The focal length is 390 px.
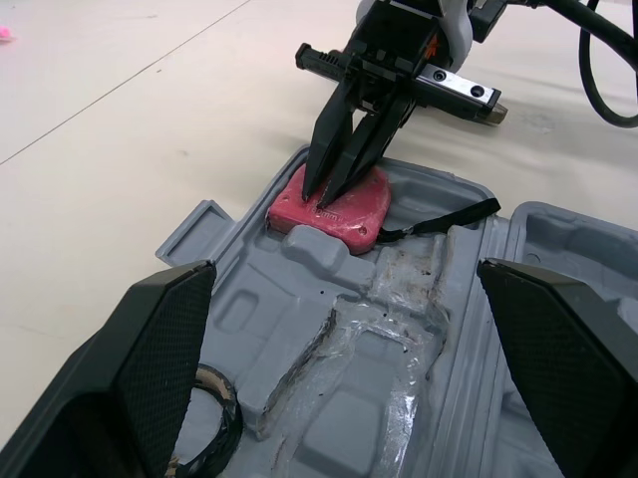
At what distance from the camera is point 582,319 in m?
0.065

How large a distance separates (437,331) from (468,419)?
4.4 centimetres

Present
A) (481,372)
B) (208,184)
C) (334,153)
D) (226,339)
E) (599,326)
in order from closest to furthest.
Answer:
(599,326) < (481,372) < (226,339) < (334,153) < (208,184)

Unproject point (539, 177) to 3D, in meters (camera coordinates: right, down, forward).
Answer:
(0.155, -0.043, 0.271)

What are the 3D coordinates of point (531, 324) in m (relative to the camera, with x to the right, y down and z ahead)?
(0.043, 0.017, 0.078)

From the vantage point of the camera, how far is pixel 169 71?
0.372 metres

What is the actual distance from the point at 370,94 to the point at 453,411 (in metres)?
0.161

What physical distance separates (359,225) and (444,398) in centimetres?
9.4

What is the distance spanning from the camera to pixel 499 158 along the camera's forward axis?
284 mm

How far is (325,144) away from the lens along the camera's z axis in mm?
209

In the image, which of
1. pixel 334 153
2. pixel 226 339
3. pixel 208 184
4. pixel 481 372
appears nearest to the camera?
pixel 481 372

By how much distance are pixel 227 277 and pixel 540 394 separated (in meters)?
0.154

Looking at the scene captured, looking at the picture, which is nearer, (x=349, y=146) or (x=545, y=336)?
(x=545, y=336)

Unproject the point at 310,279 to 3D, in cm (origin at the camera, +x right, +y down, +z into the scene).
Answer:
(-0.4, 2.0, 20.1)

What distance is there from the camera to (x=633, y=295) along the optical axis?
203 millimetres

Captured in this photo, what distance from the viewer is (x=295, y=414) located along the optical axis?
0.163 m

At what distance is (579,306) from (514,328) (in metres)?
0.020

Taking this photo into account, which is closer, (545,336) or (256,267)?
(545,336)

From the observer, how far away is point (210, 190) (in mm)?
268

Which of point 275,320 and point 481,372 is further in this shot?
point 275,320

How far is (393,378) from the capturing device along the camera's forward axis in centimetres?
17.4

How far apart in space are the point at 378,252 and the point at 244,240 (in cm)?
7.2

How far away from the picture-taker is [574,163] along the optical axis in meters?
0.280
